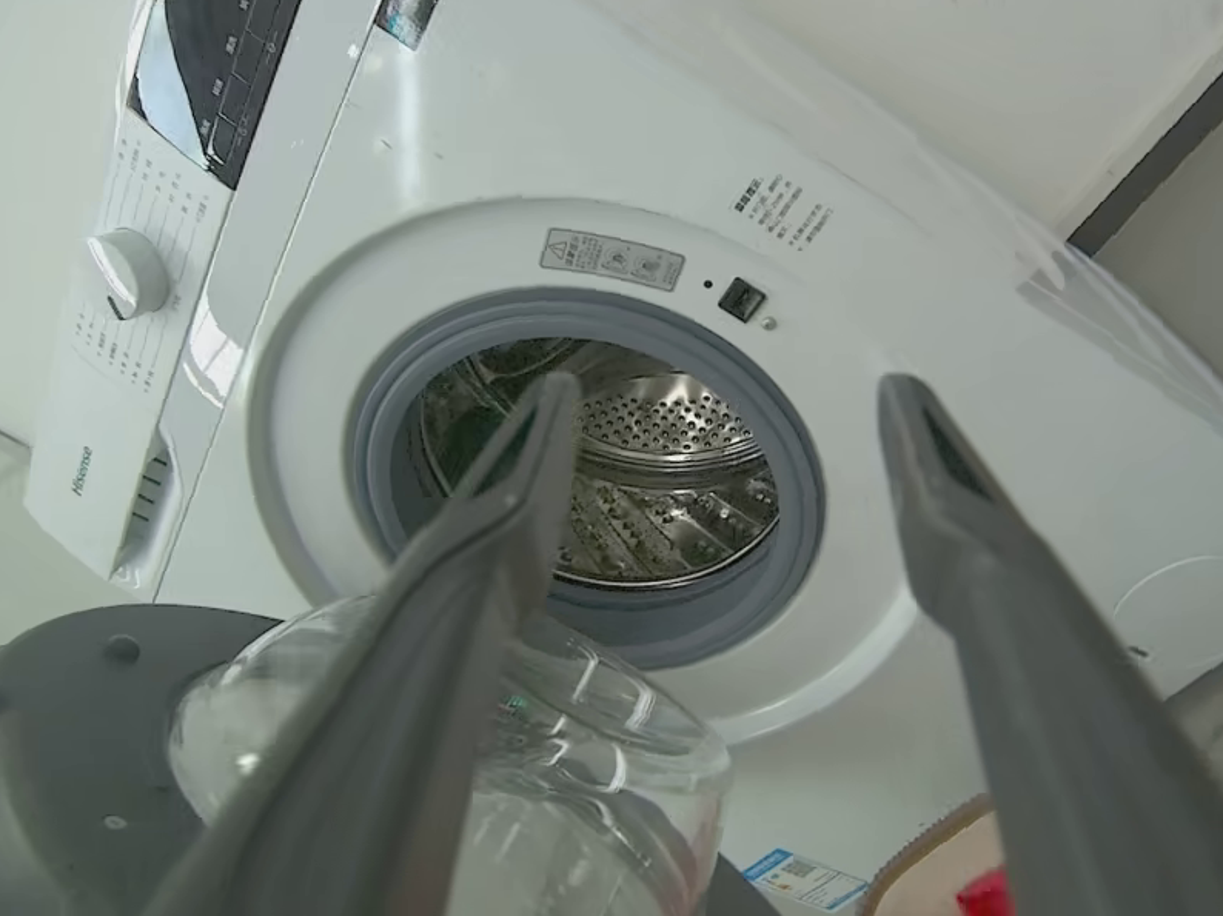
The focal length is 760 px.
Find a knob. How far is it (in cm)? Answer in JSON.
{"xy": [127, 259], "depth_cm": 46.5}
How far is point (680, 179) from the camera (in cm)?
41.1
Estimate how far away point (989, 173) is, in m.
0.990
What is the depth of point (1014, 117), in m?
0.956
